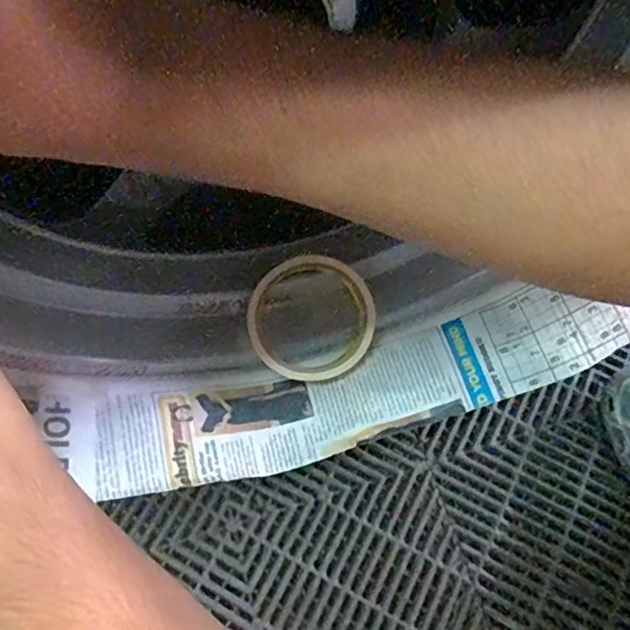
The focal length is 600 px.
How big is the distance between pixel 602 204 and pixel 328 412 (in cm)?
30.7

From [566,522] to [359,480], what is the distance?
0.202m

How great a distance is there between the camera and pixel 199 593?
0.552 metres

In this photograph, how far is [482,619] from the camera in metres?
0.544

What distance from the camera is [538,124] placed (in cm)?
18.1

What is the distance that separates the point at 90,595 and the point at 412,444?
463 millimetres

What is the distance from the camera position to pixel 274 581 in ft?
1.842

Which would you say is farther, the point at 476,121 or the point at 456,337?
the point at 456,337

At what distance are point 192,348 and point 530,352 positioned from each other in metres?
0.249

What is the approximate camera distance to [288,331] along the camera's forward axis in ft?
1.479

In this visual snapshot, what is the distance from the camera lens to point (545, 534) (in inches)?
22.54

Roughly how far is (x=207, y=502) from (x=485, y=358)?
31.2 centimetres

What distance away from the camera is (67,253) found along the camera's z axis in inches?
15.24

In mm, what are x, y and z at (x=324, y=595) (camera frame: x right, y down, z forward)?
(9, 260, 555)

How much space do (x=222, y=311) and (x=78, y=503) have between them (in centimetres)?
26.9

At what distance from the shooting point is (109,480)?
0.388m

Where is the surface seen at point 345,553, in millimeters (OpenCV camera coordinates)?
(29, 228, 572)

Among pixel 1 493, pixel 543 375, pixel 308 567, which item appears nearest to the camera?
pixel 1 493

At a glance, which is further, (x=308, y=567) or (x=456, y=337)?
(x=308, y=567)

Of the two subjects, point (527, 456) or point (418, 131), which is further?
point (527, 456)

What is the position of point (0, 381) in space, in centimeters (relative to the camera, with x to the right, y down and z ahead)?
(-10.2, 2.1, 19.4)

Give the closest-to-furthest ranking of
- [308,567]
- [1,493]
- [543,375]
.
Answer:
[1,493]
[543,375]
[308,567]

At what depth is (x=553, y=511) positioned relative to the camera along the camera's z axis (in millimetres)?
581
